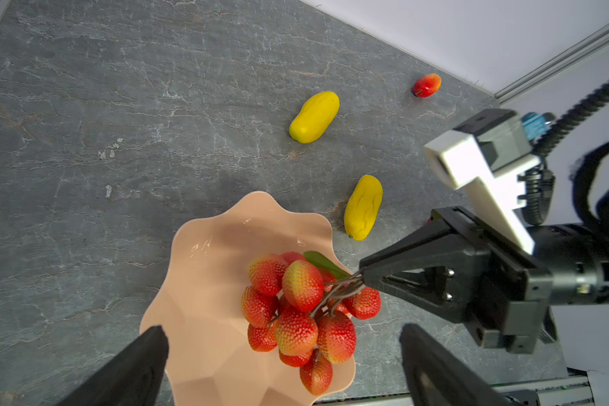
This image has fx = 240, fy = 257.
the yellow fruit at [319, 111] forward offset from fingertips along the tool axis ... 35 cm
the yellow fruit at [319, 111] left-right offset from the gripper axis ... right 7 cm
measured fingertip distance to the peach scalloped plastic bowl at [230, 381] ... 23 cm
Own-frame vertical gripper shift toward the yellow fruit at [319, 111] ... up
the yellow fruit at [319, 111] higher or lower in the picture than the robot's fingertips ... higher
